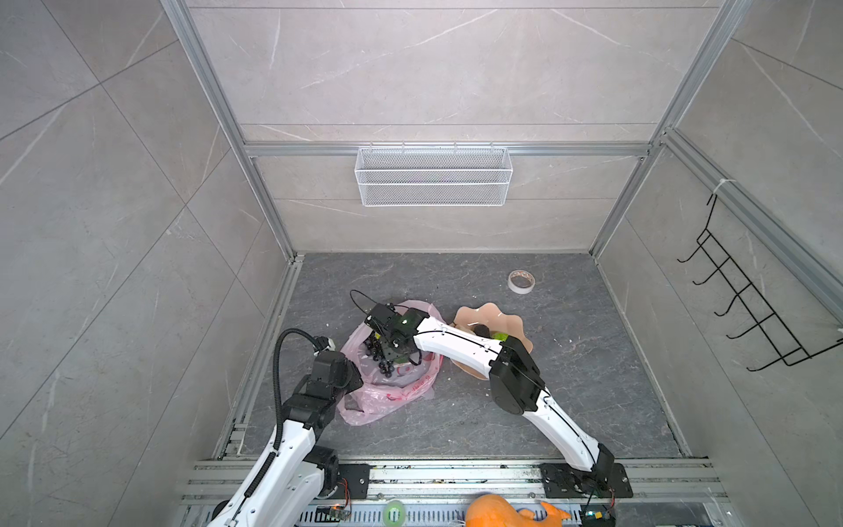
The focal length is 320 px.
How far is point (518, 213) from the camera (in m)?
1.126
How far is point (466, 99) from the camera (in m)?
0.838
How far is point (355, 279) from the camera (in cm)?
115.1
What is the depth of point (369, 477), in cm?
76.5
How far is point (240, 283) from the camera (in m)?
0.956
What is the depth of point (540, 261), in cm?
120.5
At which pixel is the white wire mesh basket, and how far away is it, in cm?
(384, 182), 89.4 cm
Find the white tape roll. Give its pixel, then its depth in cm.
(512, 287), 110.9 cm
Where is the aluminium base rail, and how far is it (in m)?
(207, 483), 0.763 m
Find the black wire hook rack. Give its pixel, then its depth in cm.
(715, 250), 75.7 cm
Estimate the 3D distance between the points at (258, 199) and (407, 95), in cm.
58.3
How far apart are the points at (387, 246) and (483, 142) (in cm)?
52.9
